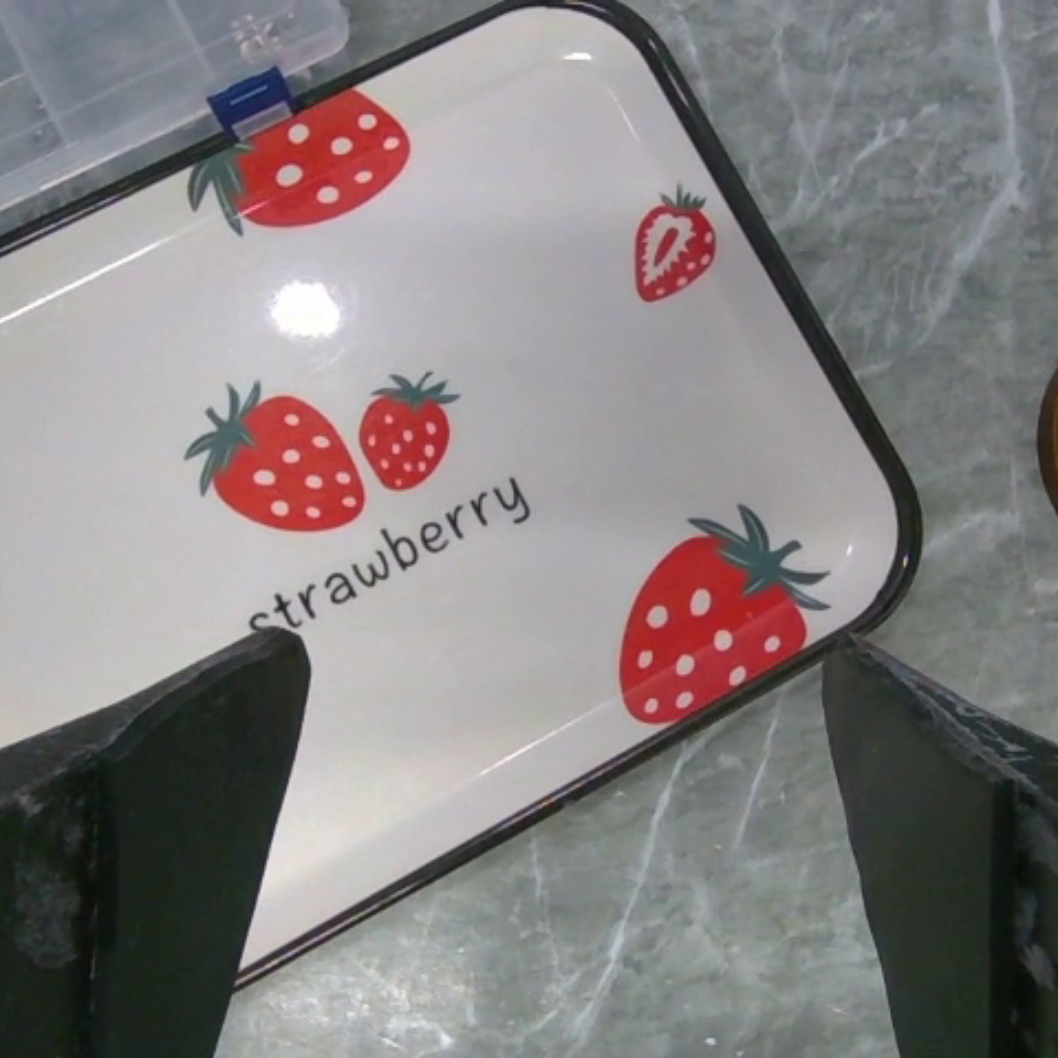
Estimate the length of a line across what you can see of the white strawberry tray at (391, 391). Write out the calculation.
Physical span ~ 26.6 cm
Edges: (152, 175), (510, 831)
Span in pixels = sqrt((510 - 152)**2 + (831 - 175)**2) = 747 px
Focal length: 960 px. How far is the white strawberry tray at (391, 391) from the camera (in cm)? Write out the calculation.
Distance = focal length * physical span / span in pixels = 960 * 26.6 / 747 = 34.2 cm
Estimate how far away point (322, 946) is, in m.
0.332
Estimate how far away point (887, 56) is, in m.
0.376
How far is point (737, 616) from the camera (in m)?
0.347
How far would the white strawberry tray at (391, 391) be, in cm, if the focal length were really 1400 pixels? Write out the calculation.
Distance = focal length * physical span / span in pixels = 1400 * 26.6 / 747 = 49.9 cm
